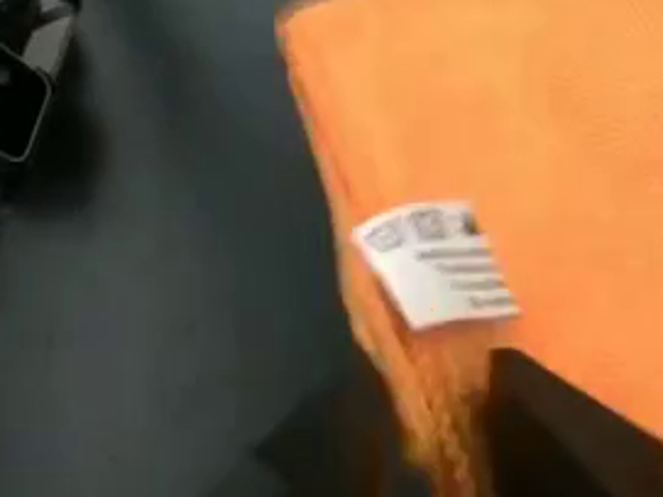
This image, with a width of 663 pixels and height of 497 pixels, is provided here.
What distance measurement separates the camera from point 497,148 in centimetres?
16.4

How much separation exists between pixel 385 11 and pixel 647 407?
4.54 inches

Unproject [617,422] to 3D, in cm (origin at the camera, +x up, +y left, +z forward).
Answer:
(-1.8, -2.9, 8.0)

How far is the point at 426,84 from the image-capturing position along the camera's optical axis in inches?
7.07

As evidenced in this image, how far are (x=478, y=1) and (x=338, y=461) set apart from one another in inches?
5.49

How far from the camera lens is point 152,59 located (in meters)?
0.29

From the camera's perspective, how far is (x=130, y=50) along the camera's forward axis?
0.997ft

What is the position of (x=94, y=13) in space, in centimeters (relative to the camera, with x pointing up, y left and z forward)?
(9.8, 9.9, 33.4)

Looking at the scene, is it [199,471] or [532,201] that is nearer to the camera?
[532,201]

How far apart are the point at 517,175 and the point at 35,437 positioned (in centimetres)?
15.4

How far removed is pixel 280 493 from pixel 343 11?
0.520ft

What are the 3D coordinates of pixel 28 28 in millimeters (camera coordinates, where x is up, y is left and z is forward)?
(90, 124, 328)

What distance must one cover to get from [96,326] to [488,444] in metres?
0.16

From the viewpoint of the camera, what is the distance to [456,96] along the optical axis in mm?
174

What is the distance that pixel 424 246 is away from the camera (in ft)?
0.38

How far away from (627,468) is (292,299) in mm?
136

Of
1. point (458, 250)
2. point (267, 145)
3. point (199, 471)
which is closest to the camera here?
point (458, 250)

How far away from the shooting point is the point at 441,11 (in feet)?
0.61

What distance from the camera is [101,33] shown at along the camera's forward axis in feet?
1.06

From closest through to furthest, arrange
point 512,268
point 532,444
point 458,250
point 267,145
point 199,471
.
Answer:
point 532,444, point 458,250, point 512,268, point 199,471, point 267,145

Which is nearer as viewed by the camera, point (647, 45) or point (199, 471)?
point (647, 45)

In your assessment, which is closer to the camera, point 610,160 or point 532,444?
point 532,444

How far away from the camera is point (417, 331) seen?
0.353ft
